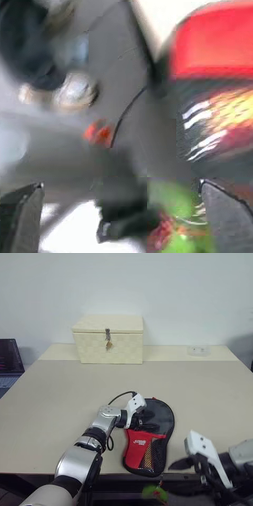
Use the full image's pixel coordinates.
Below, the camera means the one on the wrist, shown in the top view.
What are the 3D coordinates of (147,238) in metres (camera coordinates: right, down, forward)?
(0.047, 0.257, 0.813)

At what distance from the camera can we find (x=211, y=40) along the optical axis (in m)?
0.203

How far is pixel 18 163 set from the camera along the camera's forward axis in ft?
1.131

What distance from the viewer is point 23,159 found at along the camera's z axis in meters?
0.350

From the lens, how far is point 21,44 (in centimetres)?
90.7

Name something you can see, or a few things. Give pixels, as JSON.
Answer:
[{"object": "green pull tag", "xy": [185, 249]}]

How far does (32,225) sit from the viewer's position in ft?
0.277

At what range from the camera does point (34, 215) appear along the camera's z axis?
3.42 inches

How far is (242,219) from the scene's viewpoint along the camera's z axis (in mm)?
81

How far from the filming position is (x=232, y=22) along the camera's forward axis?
0.204m
